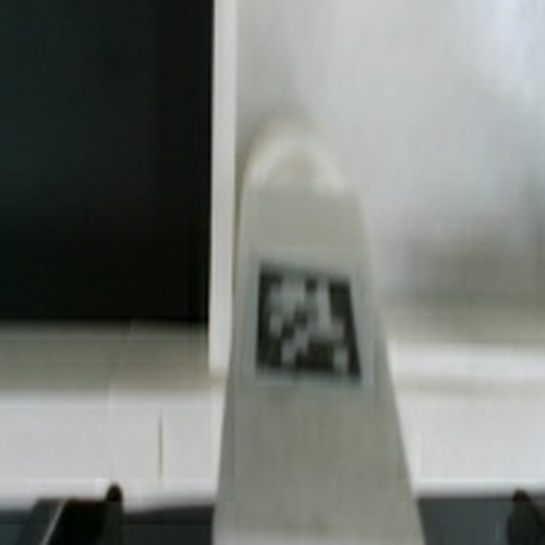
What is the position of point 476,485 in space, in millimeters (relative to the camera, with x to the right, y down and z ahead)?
(73, 43, 161)

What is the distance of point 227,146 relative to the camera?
0.443 ft

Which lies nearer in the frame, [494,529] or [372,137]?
[372,137]

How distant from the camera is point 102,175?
162 millimetres

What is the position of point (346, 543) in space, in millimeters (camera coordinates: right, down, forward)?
(11, 23, 68)

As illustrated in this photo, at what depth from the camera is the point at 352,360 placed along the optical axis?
8.7 centimetres

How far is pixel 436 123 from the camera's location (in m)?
0.165

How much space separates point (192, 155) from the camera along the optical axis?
0.163m

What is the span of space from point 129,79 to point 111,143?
14mm

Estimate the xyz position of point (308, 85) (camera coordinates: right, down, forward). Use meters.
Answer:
(0.013, -0.037, 0.159)

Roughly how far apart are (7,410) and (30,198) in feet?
0.139

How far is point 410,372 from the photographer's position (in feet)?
0.498

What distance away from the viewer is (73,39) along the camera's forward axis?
153mm

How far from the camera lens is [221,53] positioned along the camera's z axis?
0.130 meters

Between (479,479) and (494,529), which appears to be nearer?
(479,479)

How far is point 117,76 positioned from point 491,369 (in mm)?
138

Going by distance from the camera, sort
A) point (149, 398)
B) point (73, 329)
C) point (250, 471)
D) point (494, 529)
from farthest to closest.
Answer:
point (494, 529) > point (73, 329) > point (149, 398) > point (250, 471)

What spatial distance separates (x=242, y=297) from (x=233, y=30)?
0.175 feet

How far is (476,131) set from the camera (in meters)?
0.166

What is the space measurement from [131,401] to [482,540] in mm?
155

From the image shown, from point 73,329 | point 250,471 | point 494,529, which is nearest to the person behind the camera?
point 250,471
